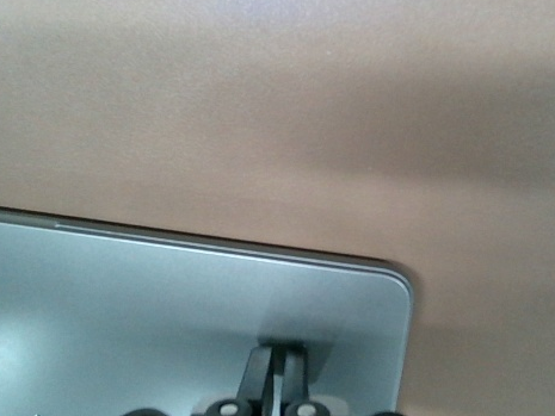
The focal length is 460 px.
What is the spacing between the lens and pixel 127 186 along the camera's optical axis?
166mm

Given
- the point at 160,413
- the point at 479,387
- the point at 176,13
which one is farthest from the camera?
the point at 479,387

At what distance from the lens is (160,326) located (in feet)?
0.575

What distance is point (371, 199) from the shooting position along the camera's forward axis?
0.479 feet

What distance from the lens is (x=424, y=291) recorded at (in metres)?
0.153

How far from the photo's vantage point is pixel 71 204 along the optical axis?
0.174 metres

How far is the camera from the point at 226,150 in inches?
5.99

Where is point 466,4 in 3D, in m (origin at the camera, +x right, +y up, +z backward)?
(0.051, 0.055, -0.121)

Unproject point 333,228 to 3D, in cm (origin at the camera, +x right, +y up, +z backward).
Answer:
(1.9, -0.7, -15.3)

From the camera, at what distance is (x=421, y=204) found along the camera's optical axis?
5.62 inches

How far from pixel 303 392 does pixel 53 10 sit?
0.140 m

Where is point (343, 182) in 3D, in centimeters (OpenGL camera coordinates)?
(2.1, 0.8, -14.6)

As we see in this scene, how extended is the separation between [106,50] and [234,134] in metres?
0.048

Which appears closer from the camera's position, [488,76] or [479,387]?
[488,76]

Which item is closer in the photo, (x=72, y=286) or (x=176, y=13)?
(x=176, y=13)

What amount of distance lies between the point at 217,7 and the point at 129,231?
3.24 inches

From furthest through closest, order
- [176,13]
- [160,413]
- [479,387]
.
[479,387] → [176,13] → [160,413]

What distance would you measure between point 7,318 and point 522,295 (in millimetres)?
195

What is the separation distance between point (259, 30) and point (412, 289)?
96mm

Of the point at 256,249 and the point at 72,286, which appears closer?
the point at 256,249

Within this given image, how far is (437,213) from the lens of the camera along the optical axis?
0.143 metres

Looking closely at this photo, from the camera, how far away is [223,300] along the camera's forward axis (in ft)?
0.540

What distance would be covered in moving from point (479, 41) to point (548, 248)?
0.221 feet
